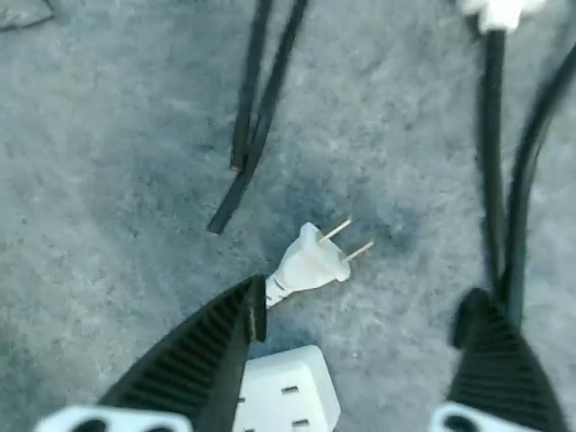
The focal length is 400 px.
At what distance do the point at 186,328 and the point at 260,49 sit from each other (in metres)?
0.122

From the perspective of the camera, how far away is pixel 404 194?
15.6 centimetres

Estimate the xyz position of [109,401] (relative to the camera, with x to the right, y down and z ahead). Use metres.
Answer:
(-0.036, 0.035, 0.078)

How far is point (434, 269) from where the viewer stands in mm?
153

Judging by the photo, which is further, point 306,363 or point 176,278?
point 176,278

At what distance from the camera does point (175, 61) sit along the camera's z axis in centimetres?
18.6

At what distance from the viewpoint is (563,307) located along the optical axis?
0.460ft

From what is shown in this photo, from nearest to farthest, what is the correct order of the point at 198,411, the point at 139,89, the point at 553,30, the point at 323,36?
1. the point at 198,411
2. the point at 553,30
3. the point at 323,36
4. the point at 139,89

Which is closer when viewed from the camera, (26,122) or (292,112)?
(292,112)

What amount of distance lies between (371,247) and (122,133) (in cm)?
12.9

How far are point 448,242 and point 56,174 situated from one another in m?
0.190

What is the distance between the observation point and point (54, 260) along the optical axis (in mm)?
207

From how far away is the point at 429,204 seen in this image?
0.153 metres

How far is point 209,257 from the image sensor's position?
18.1 centimetres

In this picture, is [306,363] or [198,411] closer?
[198,411]

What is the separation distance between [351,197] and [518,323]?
74mm

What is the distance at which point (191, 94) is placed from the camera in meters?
0.183

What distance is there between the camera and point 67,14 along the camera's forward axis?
20.5 cm

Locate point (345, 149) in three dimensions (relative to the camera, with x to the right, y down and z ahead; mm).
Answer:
(18, -27, 163)

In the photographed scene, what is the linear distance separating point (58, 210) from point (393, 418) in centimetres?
18.5

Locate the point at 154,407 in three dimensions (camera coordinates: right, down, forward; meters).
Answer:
(-0.028, 0.037, 0.079)

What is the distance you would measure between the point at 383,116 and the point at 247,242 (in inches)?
3.03

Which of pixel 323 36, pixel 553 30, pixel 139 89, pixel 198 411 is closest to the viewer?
pixel 198 411
